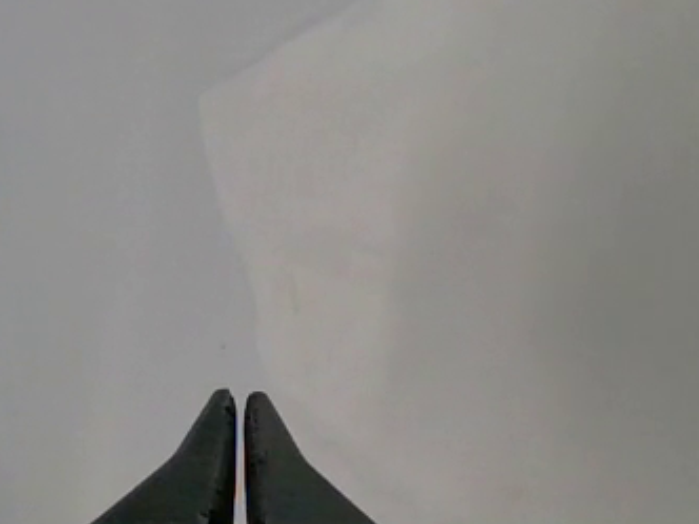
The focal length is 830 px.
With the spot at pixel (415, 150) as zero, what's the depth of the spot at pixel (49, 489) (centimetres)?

10

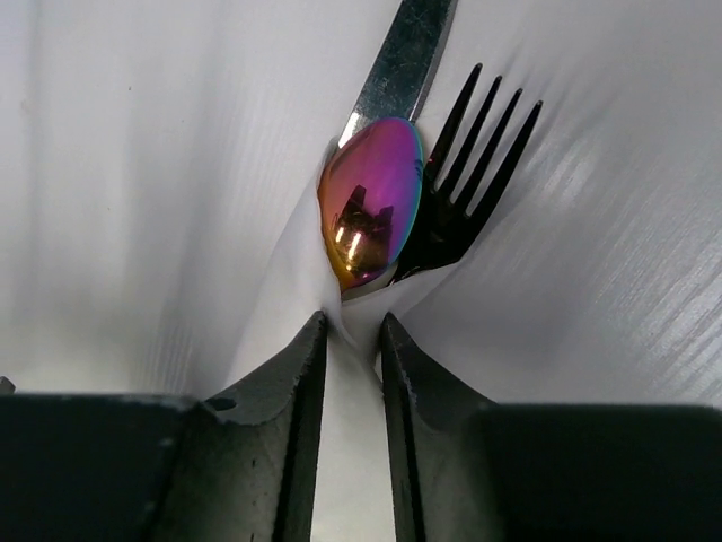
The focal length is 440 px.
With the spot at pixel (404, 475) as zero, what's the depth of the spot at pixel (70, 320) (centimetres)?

17

